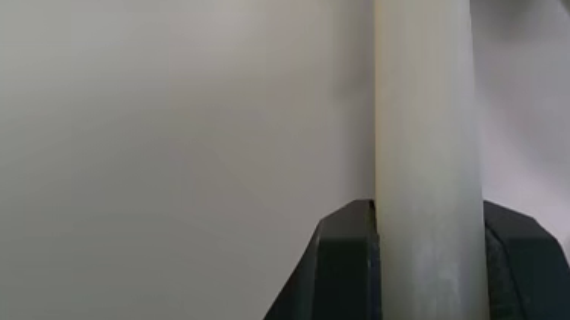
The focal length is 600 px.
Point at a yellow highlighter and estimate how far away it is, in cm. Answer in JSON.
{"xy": [421, 106], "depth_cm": 8.5}
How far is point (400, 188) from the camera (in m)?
0.081
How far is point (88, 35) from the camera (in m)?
0.118
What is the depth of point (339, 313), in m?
0.066
